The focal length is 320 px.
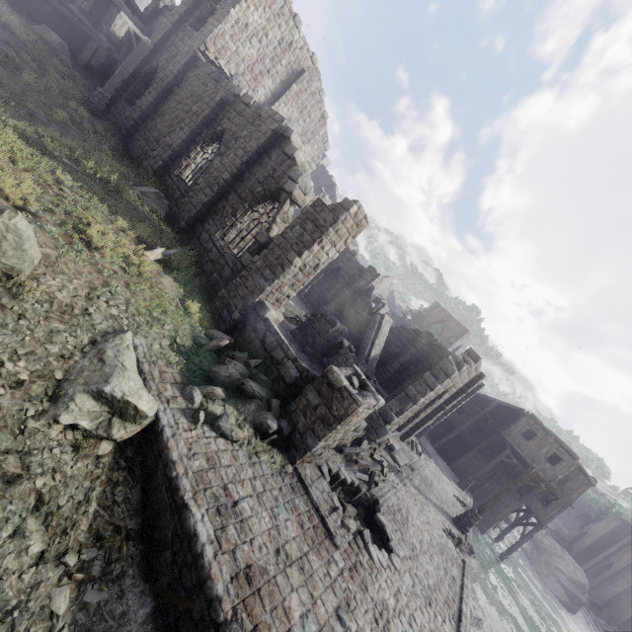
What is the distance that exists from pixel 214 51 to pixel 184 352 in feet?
60.6

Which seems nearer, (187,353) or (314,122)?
(187,353)

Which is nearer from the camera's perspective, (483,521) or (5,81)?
(5,81)

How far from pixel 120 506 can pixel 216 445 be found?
1.88m

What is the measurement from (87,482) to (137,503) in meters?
0.92

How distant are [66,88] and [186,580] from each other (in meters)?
20.7

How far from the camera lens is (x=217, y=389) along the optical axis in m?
7.07

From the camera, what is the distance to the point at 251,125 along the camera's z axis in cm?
1344

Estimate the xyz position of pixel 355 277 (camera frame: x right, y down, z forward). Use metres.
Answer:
(3.18, -3.02, 25.09)

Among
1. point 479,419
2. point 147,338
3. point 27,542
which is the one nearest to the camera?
point 27,542

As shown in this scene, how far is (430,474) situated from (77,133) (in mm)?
25971

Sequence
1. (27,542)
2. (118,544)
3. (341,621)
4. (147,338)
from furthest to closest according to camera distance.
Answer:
(147,338), (341,621), (118,544), (27,542)

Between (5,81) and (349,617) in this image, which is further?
(5,81)

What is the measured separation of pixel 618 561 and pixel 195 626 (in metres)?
69.8

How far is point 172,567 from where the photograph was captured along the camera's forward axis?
461 cm

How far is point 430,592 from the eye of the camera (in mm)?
9008

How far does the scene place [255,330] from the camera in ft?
33.3

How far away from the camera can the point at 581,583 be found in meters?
36.5

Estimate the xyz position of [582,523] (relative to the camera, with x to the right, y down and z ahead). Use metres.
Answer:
(53.01, 41.40, 62.94)

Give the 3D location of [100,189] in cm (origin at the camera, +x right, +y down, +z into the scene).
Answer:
(-639, -376, 935)

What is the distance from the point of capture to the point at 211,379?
24.4 feet

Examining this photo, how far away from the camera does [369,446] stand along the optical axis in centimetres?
1227

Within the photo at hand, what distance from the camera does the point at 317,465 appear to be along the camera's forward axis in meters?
9.20
